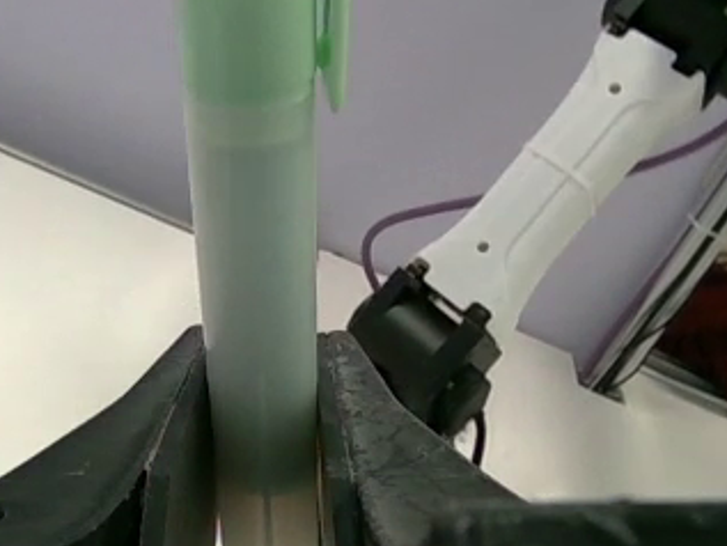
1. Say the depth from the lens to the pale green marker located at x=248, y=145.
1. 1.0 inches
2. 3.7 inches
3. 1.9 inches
2
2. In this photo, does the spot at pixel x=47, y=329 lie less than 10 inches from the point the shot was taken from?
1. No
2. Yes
1
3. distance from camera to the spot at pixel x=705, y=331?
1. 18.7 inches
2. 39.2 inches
2
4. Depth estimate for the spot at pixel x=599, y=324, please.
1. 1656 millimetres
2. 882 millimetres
2
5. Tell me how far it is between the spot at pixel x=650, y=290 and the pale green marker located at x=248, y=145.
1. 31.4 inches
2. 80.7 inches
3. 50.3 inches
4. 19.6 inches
1
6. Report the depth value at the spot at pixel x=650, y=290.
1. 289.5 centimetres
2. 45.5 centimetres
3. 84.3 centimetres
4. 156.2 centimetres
3
